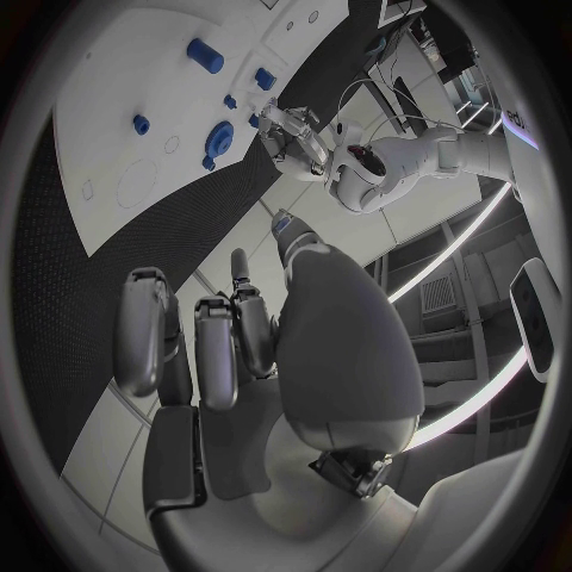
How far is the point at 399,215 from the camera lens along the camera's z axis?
1.220m

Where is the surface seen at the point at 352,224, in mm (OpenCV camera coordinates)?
(681, -474, 1435)

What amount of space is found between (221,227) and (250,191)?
0.216 meters

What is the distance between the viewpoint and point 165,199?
9.25 inches

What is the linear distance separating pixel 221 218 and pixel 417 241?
3.079m

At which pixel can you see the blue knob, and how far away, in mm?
[219, 140], 228 mm

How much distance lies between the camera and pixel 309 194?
1349mm

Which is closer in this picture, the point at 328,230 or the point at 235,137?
the point at 235,137

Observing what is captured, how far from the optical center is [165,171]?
184 millimetres

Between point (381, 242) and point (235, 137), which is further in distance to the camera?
point (381, 242)

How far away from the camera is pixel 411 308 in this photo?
2202 mm

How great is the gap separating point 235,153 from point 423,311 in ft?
8.636

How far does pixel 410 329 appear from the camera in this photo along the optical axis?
221.1 cm

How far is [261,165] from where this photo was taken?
60.5 cm

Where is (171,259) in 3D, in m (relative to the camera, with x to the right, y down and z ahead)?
(-0.360, -0.069, 0.447)

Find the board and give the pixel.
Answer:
(109,144)

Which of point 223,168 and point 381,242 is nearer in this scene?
point 223,168

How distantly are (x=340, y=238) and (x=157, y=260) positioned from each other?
151.5 cm

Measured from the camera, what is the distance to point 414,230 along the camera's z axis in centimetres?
121.1
